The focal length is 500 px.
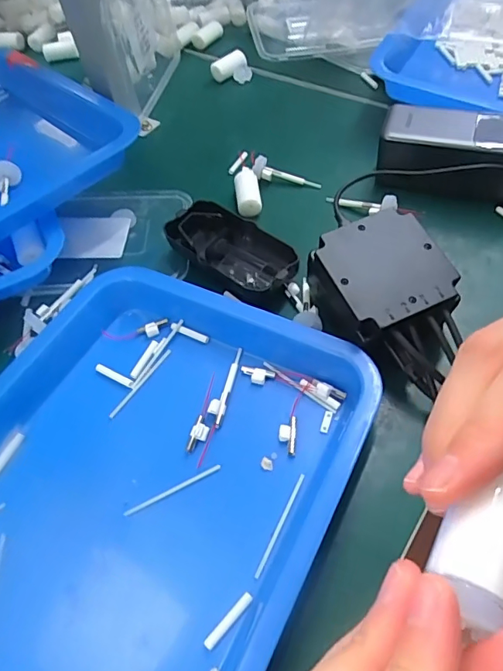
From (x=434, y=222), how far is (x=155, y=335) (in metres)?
0.245

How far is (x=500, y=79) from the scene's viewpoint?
0.491 m

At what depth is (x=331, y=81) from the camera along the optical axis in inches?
21.16

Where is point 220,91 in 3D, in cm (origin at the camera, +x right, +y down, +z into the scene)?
(-3.7, -29.2, 58.9)

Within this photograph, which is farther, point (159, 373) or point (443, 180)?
point (443, 180)

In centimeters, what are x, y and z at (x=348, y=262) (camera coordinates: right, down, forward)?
(6.2, -4.7, 31.4)

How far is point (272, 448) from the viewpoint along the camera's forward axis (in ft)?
0.993

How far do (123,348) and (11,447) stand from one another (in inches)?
3.69

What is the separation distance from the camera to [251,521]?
28.3cm

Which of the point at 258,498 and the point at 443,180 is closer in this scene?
the point at 258,498

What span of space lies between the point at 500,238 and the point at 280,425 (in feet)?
0.786

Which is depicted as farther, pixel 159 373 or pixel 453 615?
pixel 159 373

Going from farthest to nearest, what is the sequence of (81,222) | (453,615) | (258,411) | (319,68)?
(319,68) → (81,222) → (258,411) → (453,615)

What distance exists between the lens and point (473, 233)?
393 mm

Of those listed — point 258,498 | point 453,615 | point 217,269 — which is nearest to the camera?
point 453,615

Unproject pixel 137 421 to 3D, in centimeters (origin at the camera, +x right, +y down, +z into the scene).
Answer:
(-7.6, 5.8, 33.5)

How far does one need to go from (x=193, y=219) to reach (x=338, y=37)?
30.9 centimetres

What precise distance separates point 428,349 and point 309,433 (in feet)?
0.292

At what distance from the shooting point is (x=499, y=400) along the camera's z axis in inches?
4.76

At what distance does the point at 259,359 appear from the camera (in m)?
0.338

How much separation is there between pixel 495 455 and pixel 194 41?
0.644 meters

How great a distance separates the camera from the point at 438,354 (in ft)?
0.970

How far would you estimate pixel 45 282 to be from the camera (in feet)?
1.280
